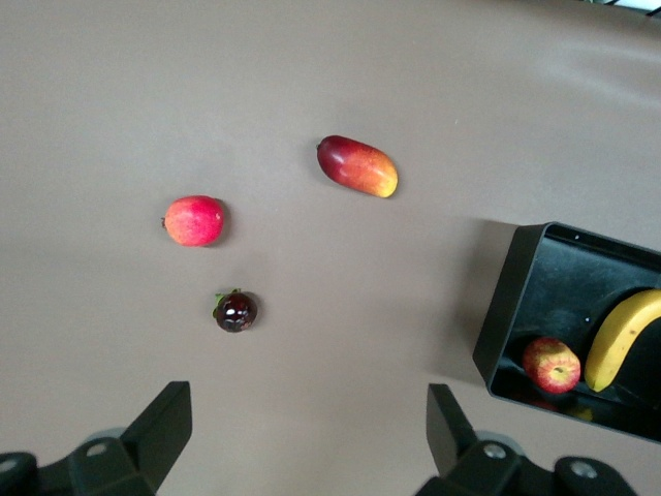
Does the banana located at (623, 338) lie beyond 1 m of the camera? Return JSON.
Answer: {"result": false}
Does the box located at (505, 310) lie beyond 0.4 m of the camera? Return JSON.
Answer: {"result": true}
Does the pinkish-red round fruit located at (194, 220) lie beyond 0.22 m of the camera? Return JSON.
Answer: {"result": true}
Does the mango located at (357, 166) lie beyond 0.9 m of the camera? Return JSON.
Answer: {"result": false}
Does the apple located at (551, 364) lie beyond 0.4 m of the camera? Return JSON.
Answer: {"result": true}
